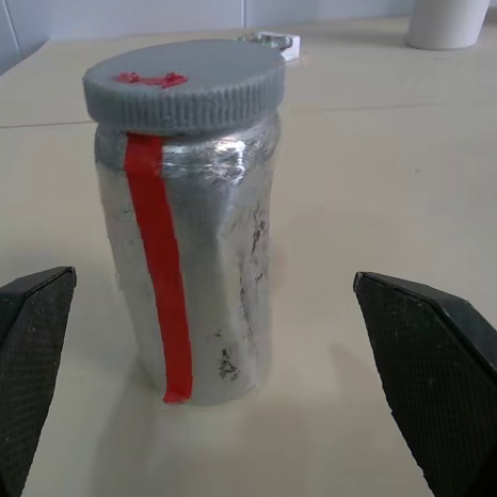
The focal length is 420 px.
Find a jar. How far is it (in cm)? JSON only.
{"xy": [186, 224], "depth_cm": 9.9}
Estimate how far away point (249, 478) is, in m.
0.12
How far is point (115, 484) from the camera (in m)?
0.12
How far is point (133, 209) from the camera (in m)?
0.10
